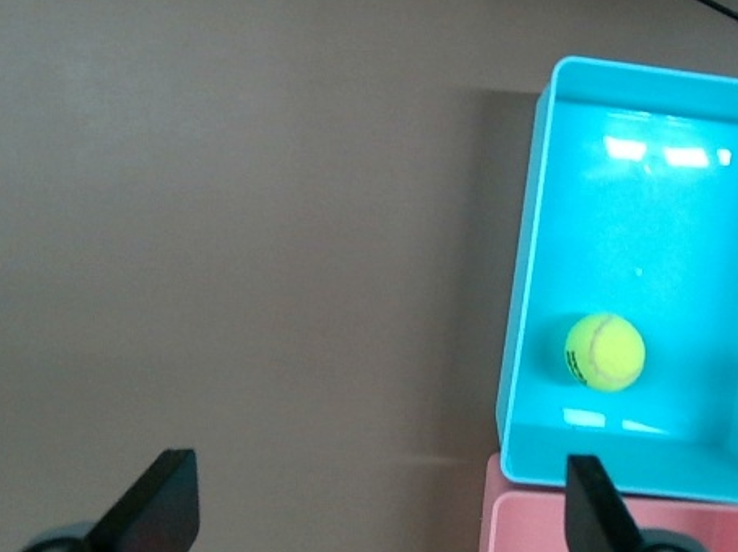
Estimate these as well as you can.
(1) Would the yellow-green tennis ball make it through a 14 centimeters-wide passage?
Solution: yep
(2) How far from the camera would you say the blue bin is? Roughly is fine.
Solution: approx. 46 centimeters
